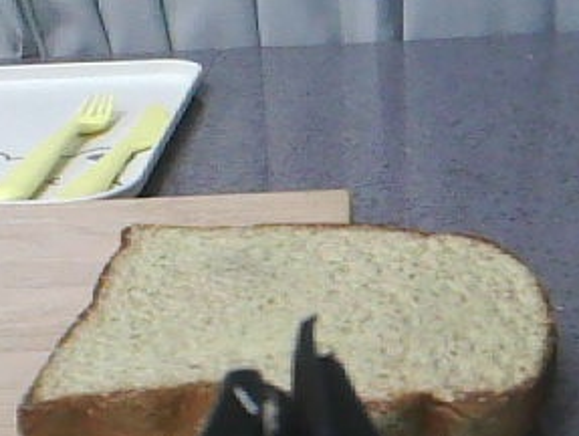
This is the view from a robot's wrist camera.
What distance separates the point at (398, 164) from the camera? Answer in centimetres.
50.9 centimetres
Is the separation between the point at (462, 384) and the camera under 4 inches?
No
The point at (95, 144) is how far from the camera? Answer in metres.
0.559 metres
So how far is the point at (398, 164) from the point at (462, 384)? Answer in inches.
10.2 inches
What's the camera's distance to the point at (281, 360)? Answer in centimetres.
27.3 centimetres
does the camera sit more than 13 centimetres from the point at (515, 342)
Yes
